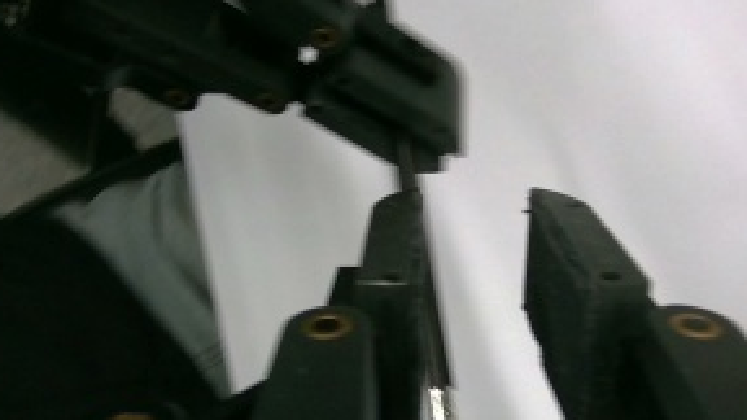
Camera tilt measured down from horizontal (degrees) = 68
